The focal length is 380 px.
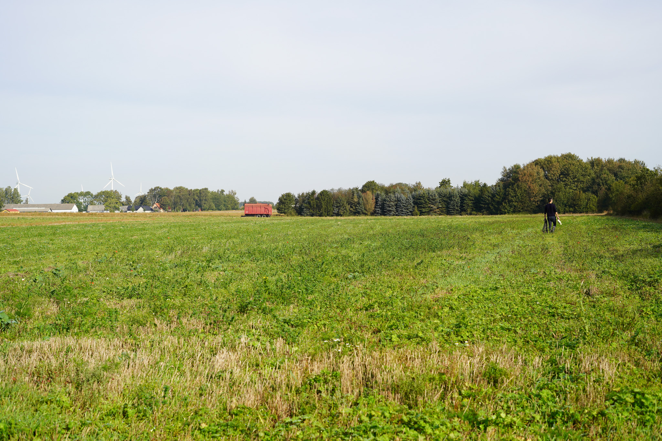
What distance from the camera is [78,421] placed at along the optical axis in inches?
196

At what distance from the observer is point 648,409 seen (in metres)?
5.02

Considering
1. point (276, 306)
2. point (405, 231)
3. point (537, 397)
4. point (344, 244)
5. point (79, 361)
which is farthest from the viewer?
point (405, 231)

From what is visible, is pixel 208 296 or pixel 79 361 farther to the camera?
pixel 208 296

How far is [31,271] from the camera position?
15.5 meters

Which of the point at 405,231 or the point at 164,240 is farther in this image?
the point at 405,231

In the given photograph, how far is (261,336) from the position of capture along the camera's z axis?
334 inches

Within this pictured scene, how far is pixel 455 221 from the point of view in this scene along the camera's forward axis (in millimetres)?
51812

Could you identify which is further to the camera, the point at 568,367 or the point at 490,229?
the point at 490,229

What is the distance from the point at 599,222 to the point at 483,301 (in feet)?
117

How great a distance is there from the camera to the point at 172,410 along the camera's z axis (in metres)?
5.36

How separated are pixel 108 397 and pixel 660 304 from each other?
40.7 feet

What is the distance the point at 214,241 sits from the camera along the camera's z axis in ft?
85.7

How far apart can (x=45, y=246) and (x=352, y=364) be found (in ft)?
76.9

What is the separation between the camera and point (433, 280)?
13.4 m

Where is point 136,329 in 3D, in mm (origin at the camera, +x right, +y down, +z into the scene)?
(-4606, 2581, 8953)

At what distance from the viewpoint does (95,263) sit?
1712 cm

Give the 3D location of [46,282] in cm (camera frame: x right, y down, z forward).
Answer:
(-980, 214, 1299)

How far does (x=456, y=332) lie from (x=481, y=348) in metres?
1.17

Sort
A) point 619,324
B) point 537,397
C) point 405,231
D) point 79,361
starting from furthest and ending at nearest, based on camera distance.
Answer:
point 405,231, point 619,324, point 79,361, point 537,397

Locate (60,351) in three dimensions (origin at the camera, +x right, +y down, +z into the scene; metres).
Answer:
(-5.16, 2.51, 7.20)

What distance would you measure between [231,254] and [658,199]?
157 ft

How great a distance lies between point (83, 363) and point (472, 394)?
6.43 meters
